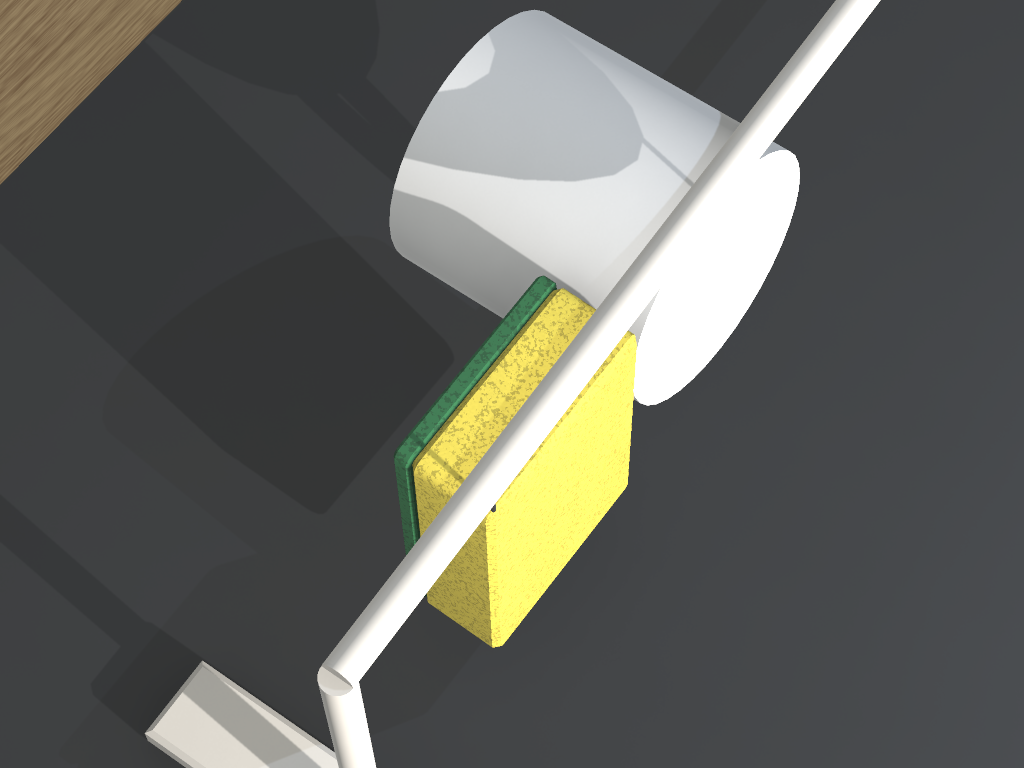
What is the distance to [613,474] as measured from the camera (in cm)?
89.9

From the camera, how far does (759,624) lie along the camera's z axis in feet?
3.091

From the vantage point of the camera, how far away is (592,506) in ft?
2.952

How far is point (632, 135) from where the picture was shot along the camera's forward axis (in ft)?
2.768

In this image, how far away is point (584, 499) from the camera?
885 millimetres

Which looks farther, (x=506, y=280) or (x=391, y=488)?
(x=391, y=488)

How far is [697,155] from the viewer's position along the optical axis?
33.08 inches

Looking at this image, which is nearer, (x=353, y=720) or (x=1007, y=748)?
(x=353, y=720)

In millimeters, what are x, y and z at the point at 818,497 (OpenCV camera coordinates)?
(102, 38, 960)

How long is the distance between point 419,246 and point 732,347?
151 millimetres

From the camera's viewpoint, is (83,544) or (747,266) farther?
(83,544)

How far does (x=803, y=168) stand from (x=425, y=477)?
0.259 m

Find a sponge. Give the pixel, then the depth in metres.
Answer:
(547, 481), 0.832 metres

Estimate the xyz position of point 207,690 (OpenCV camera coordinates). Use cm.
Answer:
(-9.8, 9.9, 92.3)

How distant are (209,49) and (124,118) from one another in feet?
0.133

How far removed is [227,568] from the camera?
3.127ft

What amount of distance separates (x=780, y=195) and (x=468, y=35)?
198 millimetres

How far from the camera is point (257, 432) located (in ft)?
3.193
